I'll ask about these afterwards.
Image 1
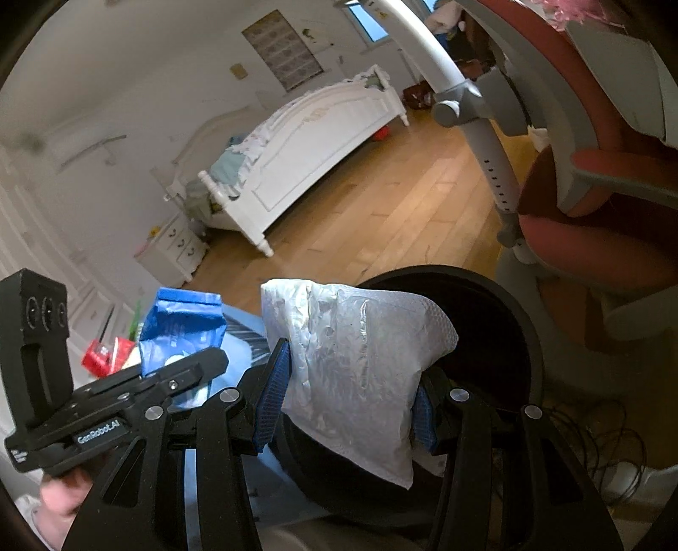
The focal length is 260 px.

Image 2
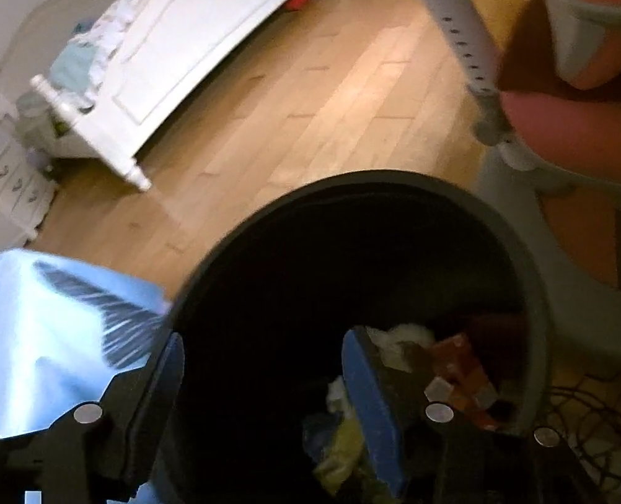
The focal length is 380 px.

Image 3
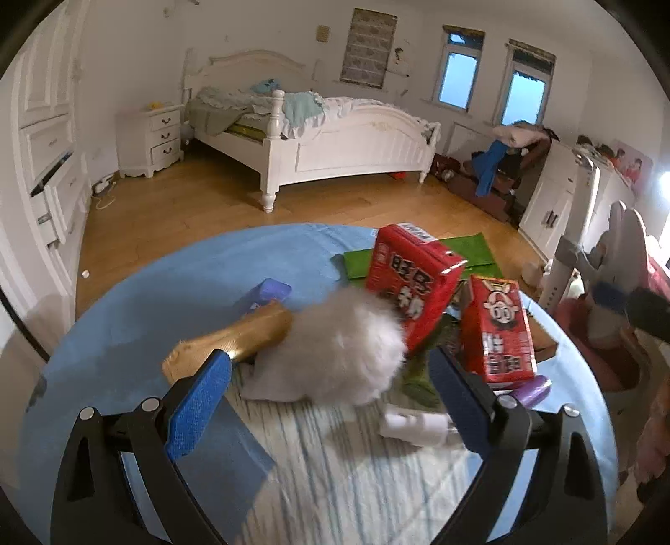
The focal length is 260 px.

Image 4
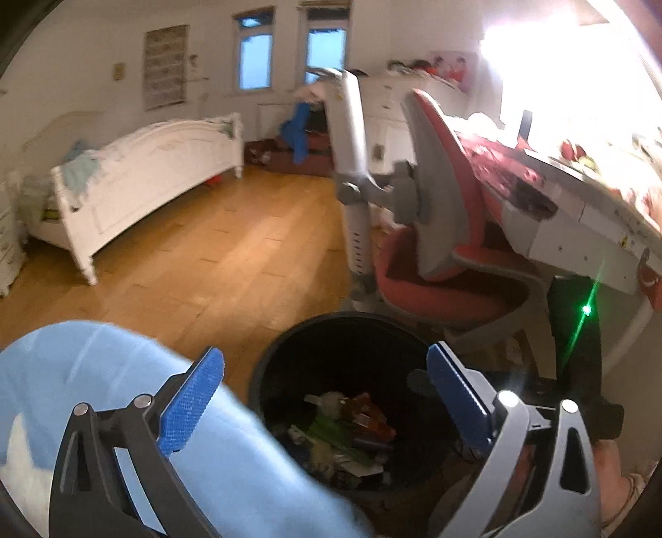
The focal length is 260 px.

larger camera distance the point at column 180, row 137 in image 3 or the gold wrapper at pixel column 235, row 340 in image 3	The point at column 180, row 137 in image 3.
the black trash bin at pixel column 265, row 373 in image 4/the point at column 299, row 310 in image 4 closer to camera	The black trash bin at pixel column 265, row 373 in image 4.
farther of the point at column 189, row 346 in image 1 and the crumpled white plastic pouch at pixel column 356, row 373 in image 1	The point at column 189, row 346 in image 1.
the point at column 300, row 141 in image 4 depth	222 cm.
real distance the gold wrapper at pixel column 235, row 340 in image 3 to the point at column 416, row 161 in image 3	264 cm.
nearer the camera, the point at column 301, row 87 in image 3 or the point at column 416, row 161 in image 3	The point at column 416, row 161 in image 3.
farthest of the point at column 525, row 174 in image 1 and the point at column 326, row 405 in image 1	The point at column 525, row 174 in image 1.
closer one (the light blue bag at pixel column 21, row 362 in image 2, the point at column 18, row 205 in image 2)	The light blue bag at pixel column 21, row 362 in image 2.
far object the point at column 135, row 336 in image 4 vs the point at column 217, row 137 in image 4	The point at column 217, row 137 in image 4.
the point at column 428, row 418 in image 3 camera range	13 cm.
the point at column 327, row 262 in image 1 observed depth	127 cm.
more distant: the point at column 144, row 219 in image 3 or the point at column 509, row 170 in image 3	The point at column 509, row 170 in image 3.
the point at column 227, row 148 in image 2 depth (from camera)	140 cm.
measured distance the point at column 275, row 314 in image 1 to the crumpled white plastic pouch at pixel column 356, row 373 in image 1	5 cm.
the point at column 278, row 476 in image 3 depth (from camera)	11 cm.
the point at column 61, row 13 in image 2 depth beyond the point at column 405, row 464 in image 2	238 cm.
